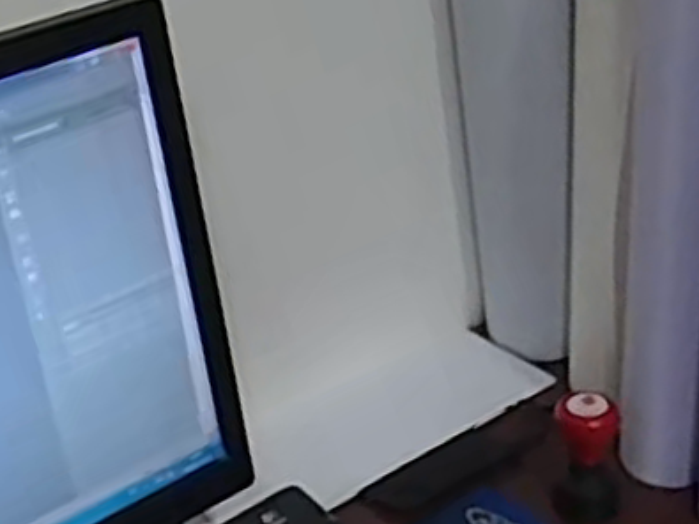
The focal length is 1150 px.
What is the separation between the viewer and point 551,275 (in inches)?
32.25

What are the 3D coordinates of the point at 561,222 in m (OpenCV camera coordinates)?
(0.142, -0.027, 0.792)

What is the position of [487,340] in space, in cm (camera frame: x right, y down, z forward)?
(10.3, 5.9, 88.3)

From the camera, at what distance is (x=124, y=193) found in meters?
0.541

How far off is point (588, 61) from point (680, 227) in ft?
0.409

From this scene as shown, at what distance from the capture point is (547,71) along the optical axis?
739mm

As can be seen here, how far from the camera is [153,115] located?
0.535 metres

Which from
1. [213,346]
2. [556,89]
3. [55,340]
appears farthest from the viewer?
[556,89]

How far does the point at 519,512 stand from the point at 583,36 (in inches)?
11.50

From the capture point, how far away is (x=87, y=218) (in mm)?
531

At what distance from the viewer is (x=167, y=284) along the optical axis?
1.865 feet

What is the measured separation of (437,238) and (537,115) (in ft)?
0.504

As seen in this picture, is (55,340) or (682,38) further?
(682,38)

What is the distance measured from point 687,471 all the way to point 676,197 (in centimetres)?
18.3

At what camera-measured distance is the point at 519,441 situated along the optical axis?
77.1cm

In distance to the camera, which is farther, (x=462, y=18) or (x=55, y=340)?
(x=462, y=18)

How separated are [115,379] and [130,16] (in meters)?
0.178

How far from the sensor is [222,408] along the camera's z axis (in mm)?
611

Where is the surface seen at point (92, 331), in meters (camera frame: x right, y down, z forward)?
(-0.124, 0.034, 0.547)

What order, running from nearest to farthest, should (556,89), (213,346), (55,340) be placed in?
(55,340)
(213,346)
(556,89)

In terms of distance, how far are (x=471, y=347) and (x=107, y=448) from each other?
38.1 centimetres

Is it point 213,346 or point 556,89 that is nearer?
point 213,346

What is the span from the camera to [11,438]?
0.533 metres
